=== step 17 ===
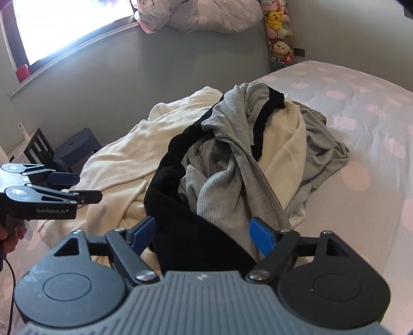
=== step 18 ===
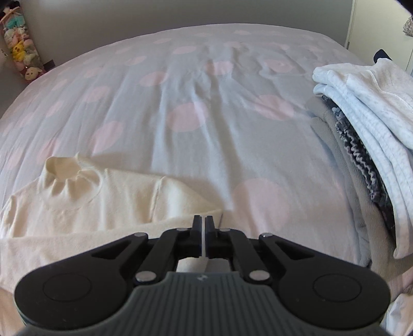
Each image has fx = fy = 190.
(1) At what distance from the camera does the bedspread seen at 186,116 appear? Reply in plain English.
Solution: Seen from the camera, the bedspread seen at 186,116 lies at a depth of 12.1 inches.
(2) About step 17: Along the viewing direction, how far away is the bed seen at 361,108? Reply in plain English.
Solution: The distance from the camera to the bed seen at 361,108 comes out to 15.9 inches.
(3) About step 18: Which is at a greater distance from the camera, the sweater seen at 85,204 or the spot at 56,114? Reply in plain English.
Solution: Of the pair the sweater seen at 85,204 and the spot at 56,114, the one farther out is the spot at 56,114.
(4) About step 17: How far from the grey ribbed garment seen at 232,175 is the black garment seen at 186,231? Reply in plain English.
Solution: The distance from the black garment seen at 186,231 to the grey ribbed garment seen at 232,175 is 3.2 inches.
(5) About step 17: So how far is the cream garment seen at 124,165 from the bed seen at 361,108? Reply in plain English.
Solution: The distance of the cream garment seen at 124,165 from the bed seen at 361,108 is about 25.2 inches.
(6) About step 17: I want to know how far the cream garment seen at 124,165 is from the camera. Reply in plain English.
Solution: The cream garment seen at 124,165 is at a depth of 11.8 inches.
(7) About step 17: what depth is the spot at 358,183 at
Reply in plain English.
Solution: The distance between the lens and the spot at 358,183 is 10.1 inches.
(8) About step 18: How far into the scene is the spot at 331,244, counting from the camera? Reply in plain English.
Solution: From the lens, the spot at 331,244 is about 7.0 inches away.
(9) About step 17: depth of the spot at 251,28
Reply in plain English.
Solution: The spot at 251,28 lies at roughly 56.3 inches from the camera.
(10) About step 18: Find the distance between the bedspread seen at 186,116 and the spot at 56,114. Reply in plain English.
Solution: A straight line from the bedspread seen at 186,116 to the spot at 56,114 would be 14.4 inches long.
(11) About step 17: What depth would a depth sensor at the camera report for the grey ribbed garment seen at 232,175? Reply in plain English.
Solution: The scene depth at the grey ribbed garment seen at 232,175 is 8.5 inches.
